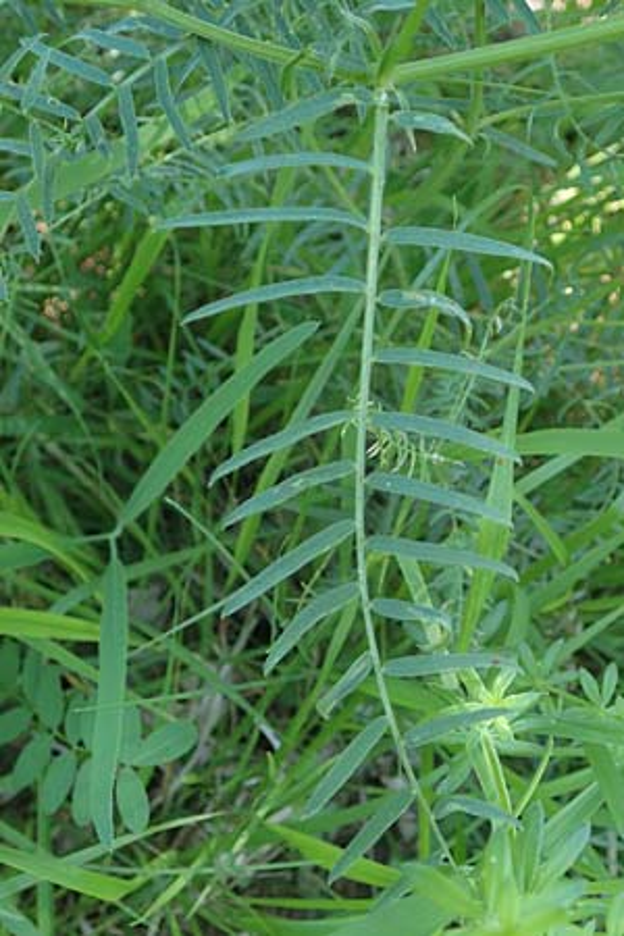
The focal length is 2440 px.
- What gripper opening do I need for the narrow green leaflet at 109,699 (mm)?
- 6mm
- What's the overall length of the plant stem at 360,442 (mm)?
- 147mm
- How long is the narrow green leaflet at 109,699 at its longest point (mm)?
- 64mm
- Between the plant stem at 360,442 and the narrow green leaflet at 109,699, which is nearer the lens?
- the plant stem
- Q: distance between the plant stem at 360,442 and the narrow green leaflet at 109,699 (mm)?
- 118mm
